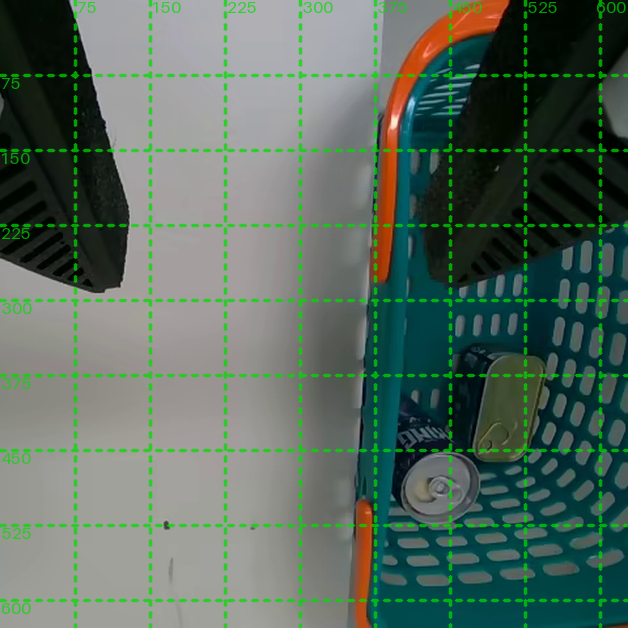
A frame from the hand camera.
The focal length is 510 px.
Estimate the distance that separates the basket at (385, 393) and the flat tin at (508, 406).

24.9 cm

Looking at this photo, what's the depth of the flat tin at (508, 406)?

44.5 cm

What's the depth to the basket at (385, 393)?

25.9 cm

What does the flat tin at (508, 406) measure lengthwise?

10.2 cm

